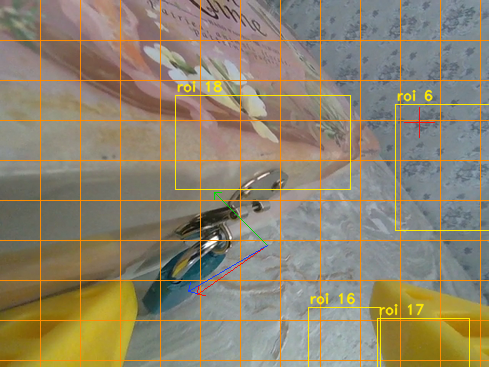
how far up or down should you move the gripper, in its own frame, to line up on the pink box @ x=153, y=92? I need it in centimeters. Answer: up: 6.3
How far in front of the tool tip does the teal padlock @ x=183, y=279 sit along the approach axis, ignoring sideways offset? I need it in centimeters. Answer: 0.7
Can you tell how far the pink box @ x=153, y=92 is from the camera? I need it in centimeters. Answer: 5.7
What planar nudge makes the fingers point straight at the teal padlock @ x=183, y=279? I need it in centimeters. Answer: left: 2.3 / up: 0.0
